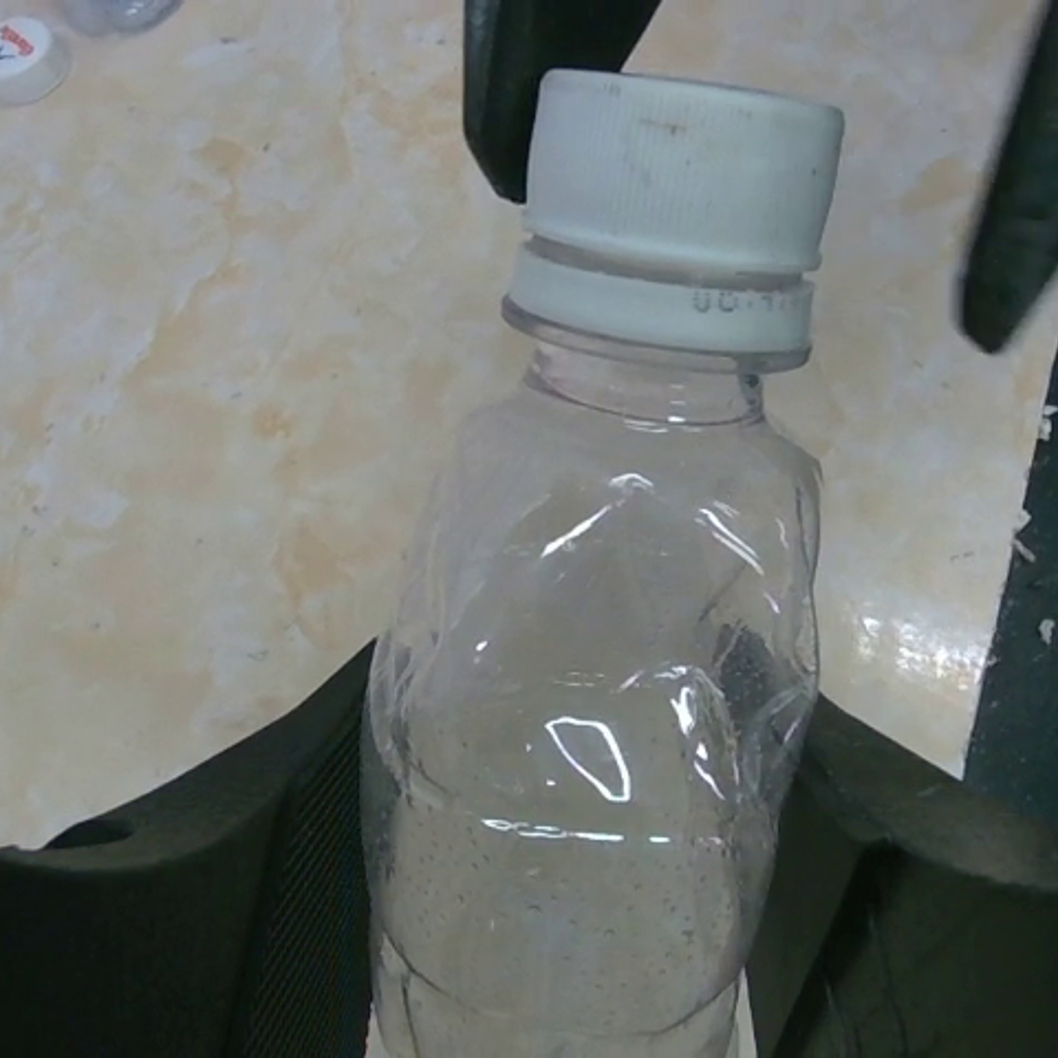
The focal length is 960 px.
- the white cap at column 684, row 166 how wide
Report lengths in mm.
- approx. 27 millimetres
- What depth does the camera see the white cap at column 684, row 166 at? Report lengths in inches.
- approx. 3.2 inches
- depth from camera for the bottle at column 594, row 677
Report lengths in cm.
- approx. 9.1 centimetres
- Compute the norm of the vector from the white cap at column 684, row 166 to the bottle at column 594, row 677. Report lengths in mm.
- approx. 47 millimetres
